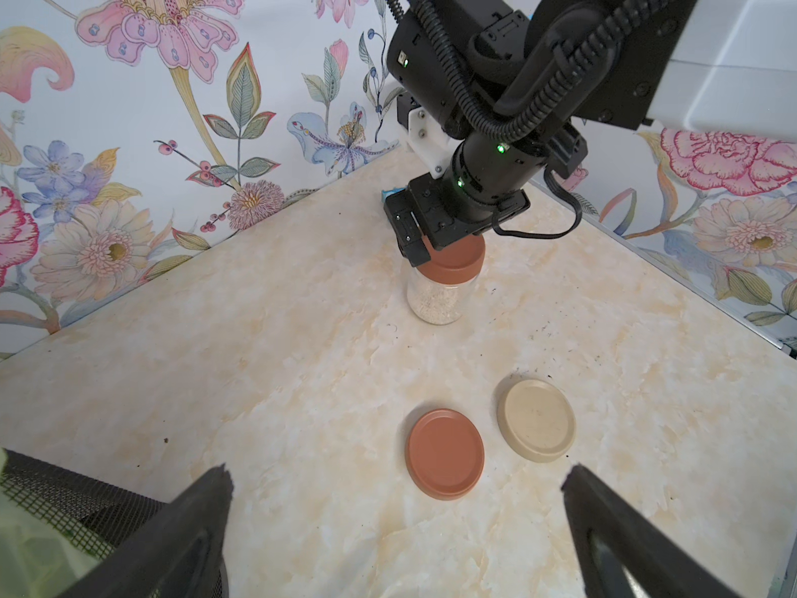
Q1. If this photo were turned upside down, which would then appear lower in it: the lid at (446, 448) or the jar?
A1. The jar

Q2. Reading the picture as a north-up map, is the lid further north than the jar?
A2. No

